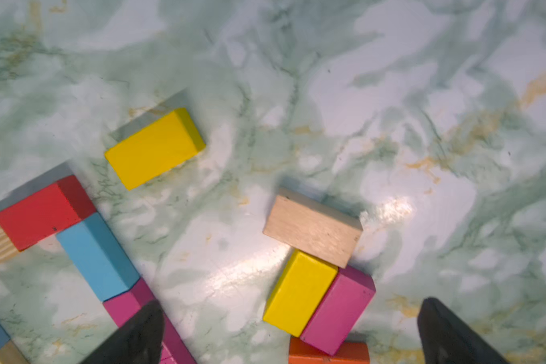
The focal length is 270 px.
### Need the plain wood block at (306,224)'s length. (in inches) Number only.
2.3

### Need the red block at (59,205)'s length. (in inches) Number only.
2.5

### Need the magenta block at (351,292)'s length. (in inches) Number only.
2.5

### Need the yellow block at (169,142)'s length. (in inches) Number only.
2.4

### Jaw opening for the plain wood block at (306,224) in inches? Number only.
1.2

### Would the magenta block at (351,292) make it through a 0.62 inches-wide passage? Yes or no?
no

